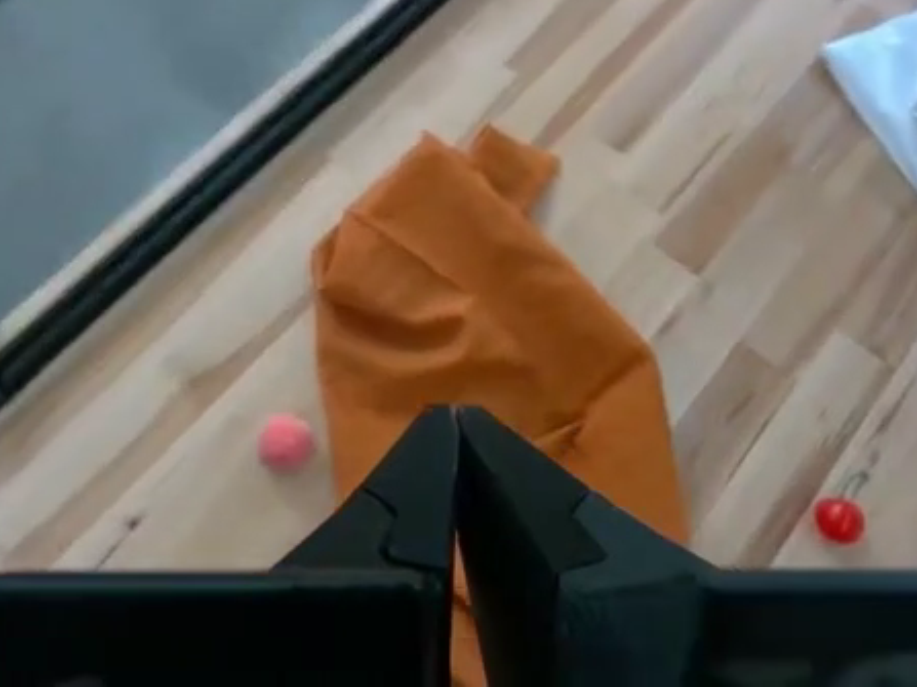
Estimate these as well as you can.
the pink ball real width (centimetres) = 3.4
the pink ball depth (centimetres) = 39.4
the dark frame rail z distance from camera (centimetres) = 44.9
